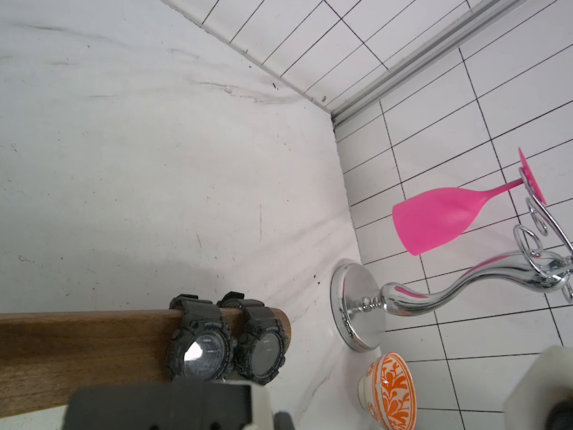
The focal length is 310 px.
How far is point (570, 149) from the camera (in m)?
0.480
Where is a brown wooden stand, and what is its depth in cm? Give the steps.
Position in the image: (1, 364)
Endpoints: (39, 313), (57, 405)
Size in the image = sqrt((57 - 39)**2 + (405 - 313)**2) = 94 px
Real size ~ 5.0 cm
Distance from the camera = focal length * real size / size in the image = 310 * 5.0 / 94 = 16.5 cm
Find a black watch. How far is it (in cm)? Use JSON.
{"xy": [258, 358], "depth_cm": 26.1}
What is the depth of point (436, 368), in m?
0.585
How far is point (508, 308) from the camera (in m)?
0.521
